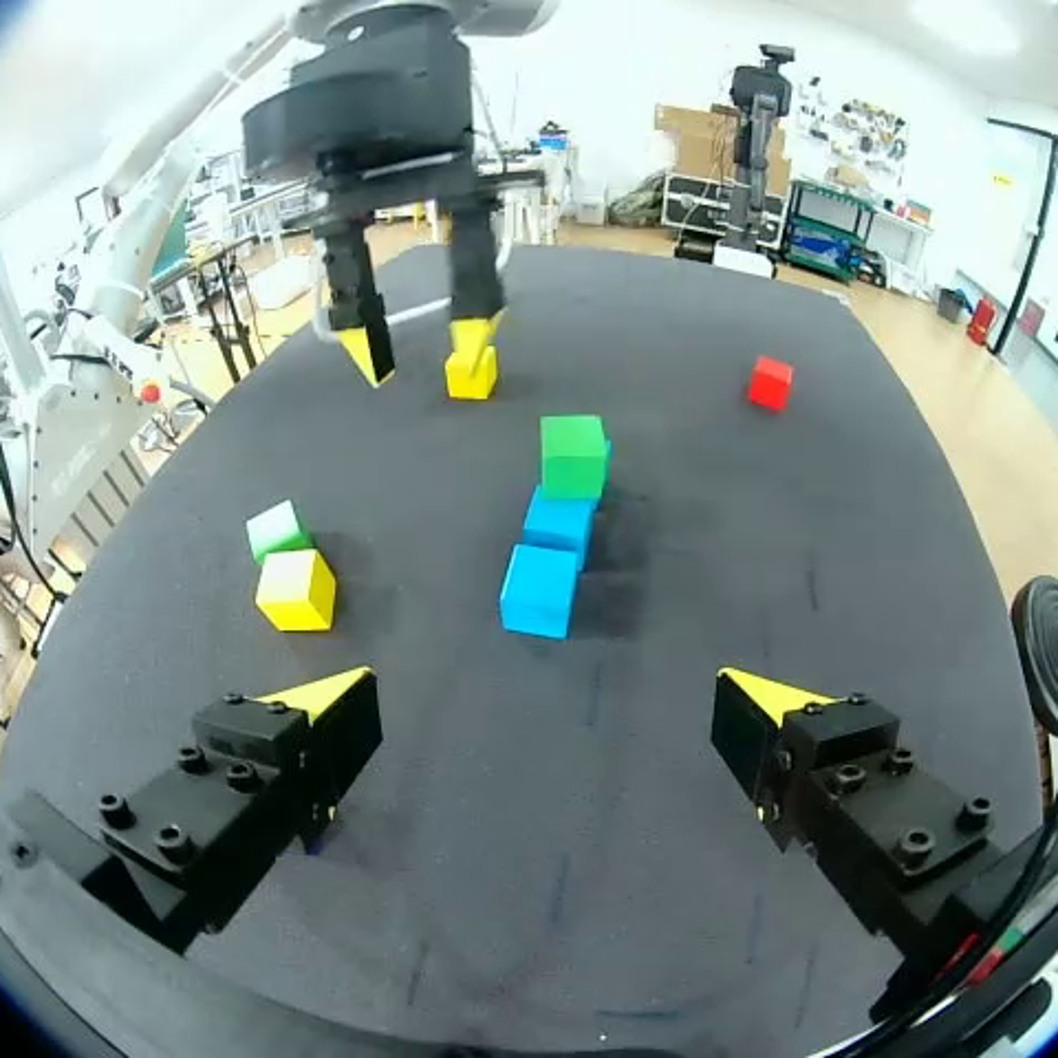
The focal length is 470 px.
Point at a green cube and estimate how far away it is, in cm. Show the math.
Pixel: (571, 439)
Opposite edges: (574, 417), (574, 499)
Apparent span = 499 - 417 = 82 px
Real span ≈ 4.0 cm
Depth = focal length × real span / apparent span = 470 × 4.0 / 82 = 22.9 cm
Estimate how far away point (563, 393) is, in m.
0.348
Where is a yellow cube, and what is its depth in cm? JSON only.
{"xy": [296, 594], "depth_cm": 18.9}
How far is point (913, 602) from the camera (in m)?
0.224
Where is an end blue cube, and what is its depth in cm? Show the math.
Pixel: (541, 578)
Opposite edges: (531, 632), (544, 550)
Apparent span = √((544 - 531)² + (632 - 550)²) = 83 px
Real span ≈ 3.8 cm
Depth = focal length × real span / apparent span = 470 × 3.8 / 83 = 21.5 cm
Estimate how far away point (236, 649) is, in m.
0.196
